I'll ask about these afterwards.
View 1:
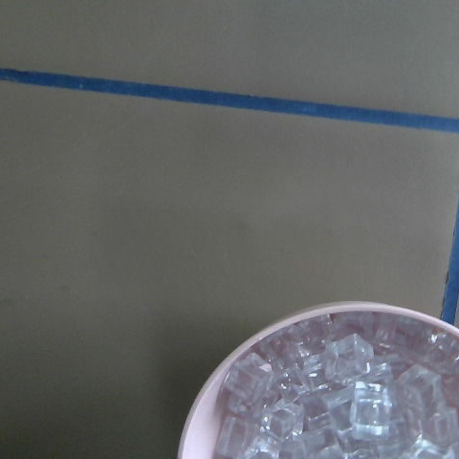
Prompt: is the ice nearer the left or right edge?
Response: Right

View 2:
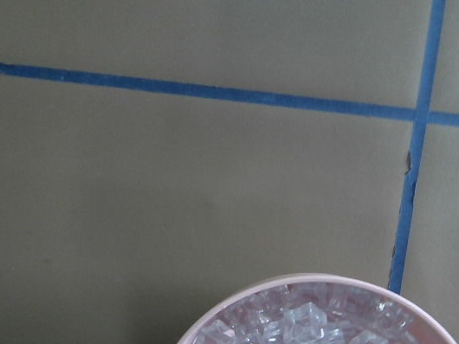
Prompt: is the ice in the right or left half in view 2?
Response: Right

